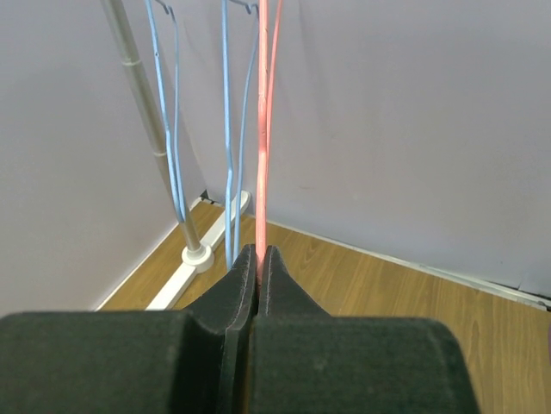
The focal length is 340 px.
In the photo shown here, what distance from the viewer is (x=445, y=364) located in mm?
31

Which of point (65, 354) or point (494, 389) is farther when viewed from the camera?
point (494, 389)

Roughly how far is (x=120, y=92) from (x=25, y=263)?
11.63 inches

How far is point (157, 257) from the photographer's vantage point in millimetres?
669

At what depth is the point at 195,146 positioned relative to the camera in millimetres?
727

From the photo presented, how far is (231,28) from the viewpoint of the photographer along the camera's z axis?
1.644ft

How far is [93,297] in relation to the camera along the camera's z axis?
0.594 m

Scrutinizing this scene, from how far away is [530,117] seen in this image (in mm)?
406

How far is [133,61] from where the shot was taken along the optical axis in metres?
0.381

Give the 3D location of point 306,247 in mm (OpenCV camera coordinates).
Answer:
(56, 69, 653)

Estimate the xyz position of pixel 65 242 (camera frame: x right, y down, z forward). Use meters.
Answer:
(-0.332, 0.049, 0.524)

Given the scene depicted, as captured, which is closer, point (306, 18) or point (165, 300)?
point (306, 18)

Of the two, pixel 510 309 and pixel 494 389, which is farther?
pixel 510 309

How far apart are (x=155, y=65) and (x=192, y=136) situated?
0.163 m

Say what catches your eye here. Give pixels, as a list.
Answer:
- pink wire (263, 129)

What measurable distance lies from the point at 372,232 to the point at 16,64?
606mm

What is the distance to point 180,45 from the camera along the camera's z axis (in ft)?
1.847

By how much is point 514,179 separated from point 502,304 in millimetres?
205
